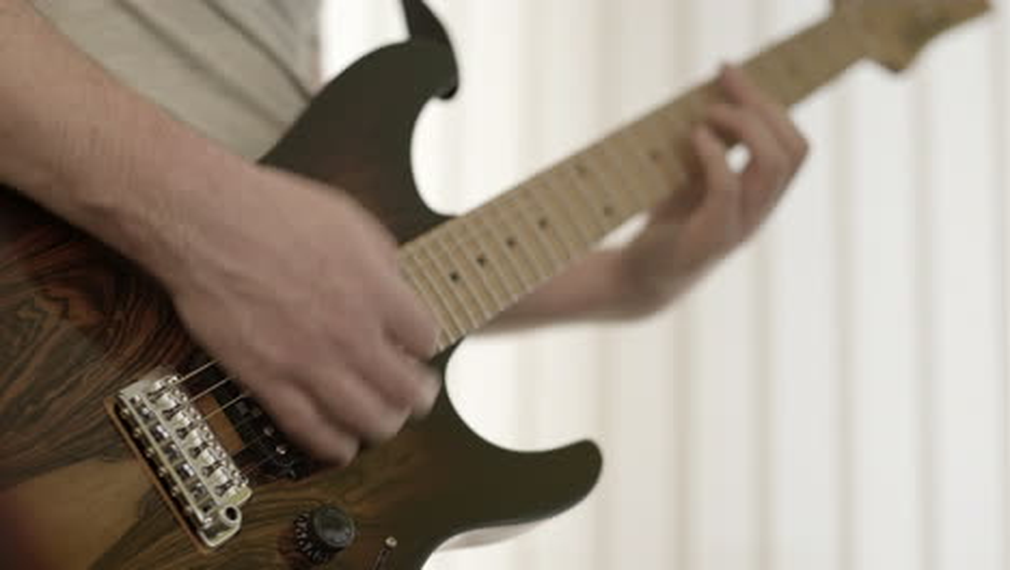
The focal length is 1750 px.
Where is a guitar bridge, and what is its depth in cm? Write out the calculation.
Position in the image: (184, 456)
Opposite edges: (139, 381), (234, 534)
Span in pixels = √((234 - 139)² + (534 - 381)²) = 180 px
Physical span ≈ 7.9 cm
Depth = focal length × physical span / span in pixels = 1750 × 7.9 / 180 = 76.8 cm
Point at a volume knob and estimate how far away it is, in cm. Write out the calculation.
Position in the image: (324, 534)
Opposite edges: (298, 547), (350, 519)
Span in pixels = √((350 - 298)² + (547 - 519)²) = 59 px
Physical span ≈ 2.6 cm
Depth = focal length × physical span / span in pixels = 1750 × 2.6 / 59 = 77.1 cm
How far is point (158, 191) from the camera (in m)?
0.78
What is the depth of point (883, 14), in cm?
116.9
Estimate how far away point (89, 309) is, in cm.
77.3
